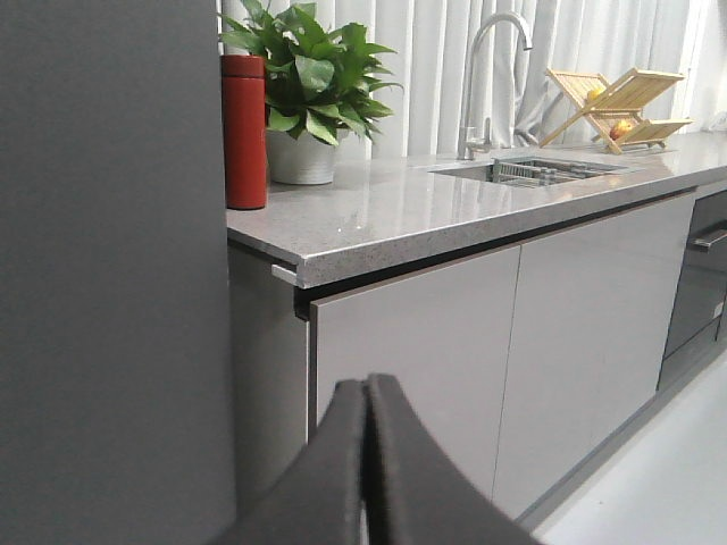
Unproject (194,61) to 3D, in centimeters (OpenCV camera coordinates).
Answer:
(-17.9, -20.5, 57.8)

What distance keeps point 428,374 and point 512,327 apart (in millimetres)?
247

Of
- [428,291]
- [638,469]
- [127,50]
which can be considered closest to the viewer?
[127,50]

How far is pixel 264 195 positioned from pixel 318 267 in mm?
286

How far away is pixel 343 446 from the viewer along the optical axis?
85 millimetres

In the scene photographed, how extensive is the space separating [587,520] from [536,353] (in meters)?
0.807

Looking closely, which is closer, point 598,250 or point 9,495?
point 9,495

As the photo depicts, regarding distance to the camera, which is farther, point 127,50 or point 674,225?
point 674,225

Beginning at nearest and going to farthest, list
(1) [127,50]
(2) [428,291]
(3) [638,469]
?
1. (1) [127,50]
2. (2) [428,291]
3. (3) [638,469]

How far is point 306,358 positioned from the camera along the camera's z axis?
0.743 metres

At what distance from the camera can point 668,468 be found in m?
1.901

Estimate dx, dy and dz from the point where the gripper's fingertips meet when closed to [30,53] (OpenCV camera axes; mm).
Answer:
(-277, -201, 341)

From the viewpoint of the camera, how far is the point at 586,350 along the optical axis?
1381 millimetres

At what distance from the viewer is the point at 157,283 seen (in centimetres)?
60.2

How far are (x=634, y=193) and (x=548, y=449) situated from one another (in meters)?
0.642

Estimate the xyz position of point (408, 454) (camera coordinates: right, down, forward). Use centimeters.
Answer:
(0.6, 2.9, 8.3)

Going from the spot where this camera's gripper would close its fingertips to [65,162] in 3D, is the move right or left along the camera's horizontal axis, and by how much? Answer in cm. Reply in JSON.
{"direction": "left", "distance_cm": 27.3}

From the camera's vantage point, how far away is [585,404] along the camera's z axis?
4.832 feet

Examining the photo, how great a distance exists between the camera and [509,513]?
4.226 ft

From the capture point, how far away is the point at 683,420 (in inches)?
86.16

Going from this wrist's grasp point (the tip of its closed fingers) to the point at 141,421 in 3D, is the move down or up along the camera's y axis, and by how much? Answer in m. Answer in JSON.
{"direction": "down", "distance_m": 0.148}

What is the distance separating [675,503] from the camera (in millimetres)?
1740

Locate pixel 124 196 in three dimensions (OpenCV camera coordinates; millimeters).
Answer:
(-241, -63, 553)

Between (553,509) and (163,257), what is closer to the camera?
(163,257)

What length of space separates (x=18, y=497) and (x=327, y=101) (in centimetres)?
81.6

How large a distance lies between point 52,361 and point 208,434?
0.225 metres

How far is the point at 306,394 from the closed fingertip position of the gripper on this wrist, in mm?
668
